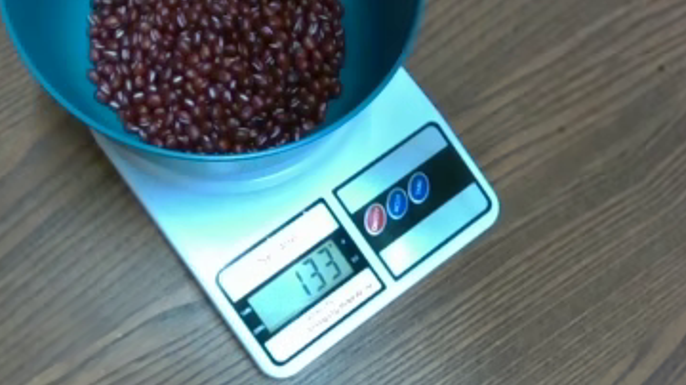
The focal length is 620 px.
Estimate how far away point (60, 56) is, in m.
0.262
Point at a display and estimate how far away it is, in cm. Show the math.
Location: (311, 277)
Opposite edges: (259, 315), (342, 254)
Size in the image = √((342 − 259)² + (315 − 254)²) = 103 px
Actual size ≈ 5.1 cm
Distance from the camera = focal length × actual size / size in the image = 620 × 5.1 / 103 = 30.7 cm
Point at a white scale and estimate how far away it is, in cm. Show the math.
Location: (307, 233)
Opposite edges: (185, 261), (422, 92)
Size in the image = √((422 − 185)² + (261 − 92)²) = 291 px
Actual size ≈ 15.0 cm
Distance from the camera = focal length × actual size / size in the image = 620 × 15.0 / 291 = 32.0 cm
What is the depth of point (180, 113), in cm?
27.5
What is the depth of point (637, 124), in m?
0.354
